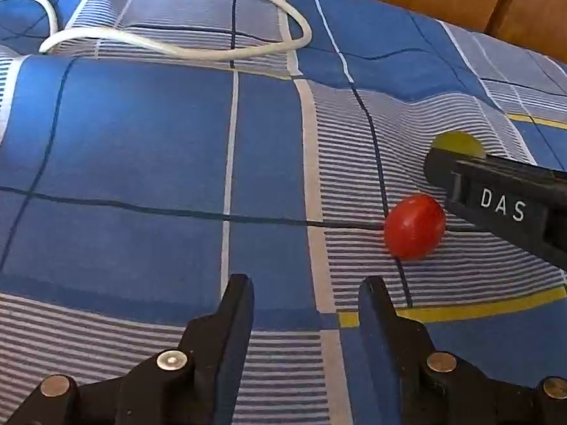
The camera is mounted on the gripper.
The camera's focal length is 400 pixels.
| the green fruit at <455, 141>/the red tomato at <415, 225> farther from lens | the green fruit |
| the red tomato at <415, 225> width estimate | 30 mm |
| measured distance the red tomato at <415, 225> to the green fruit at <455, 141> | 68 mm |
